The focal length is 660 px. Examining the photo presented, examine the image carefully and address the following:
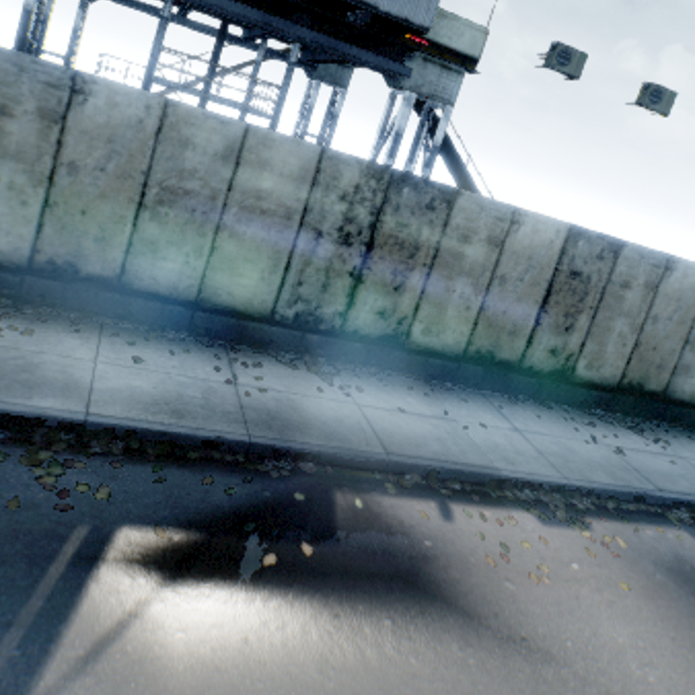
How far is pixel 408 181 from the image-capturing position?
10502 millimetres

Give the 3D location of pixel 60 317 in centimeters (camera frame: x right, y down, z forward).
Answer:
(-412, -50, 963)

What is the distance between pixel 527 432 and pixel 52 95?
8.90 m

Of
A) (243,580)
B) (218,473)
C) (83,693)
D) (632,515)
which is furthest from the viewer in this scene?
(632,515)

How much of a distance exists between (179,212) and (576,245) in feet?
23.3

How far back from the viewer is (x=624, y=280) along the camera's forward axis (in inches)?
494

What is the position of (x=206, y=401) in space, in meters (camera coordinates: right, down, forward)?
(-1.79, 0.62, 8.69)

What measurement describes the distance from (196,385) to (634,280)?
8.58 meters

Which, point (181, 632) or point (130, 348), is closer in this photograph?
point (181, 632)

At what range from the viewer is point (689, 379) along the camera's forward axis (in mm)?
14054

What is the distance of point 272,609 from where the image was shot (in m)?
6.11

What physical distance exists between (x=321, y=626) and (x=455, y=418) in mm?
5266

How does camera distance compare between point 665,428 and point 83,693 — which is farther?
point 665,428

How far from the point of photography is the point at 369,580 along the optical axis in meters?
6.86

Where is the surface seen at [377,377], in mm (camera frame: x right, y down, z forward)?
(519, 420, 11440)

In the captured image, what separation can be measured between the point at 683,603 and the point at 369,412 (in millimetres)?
4513

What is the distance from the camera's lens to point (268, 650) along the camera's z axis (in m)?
5.70

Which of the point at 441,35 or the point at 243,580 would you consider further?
the point at 441,35

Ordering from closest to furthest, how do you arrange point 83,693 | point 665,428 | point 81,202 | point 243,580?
point 83,693 → point 243,580 → point 81,202 → point 665,428

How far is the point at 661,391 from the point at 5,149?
42.2 feet

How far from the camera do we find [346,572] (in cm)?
686

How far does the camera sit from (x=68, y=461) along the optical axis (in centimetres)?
704

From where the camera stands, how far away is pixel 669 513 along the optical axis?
1060 centimetres
